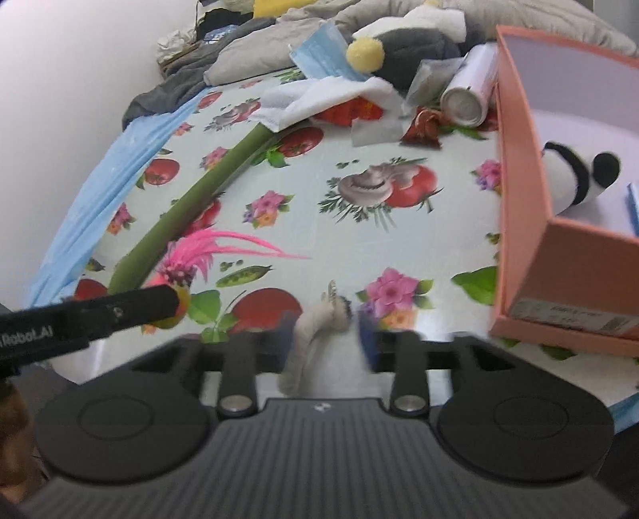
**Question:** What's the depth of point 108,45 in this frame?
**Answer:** ~1025 mm

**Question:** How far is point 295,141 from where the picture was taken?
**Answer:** ~391 mm

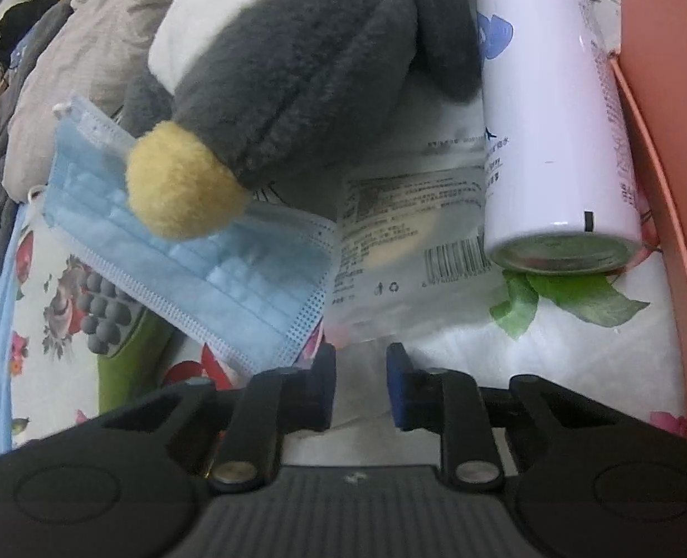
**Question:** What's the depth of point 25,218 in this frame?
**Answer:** ~453 mm

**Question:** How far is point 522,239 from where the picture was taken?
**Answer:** ~124 mm

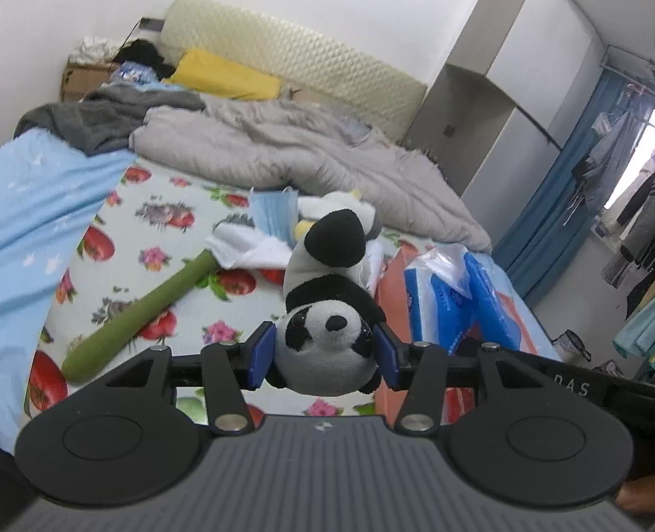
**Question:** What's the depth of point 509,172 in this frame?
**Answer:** ~2005 mm

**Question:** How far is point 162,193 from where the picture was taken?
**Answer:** ~597 mm

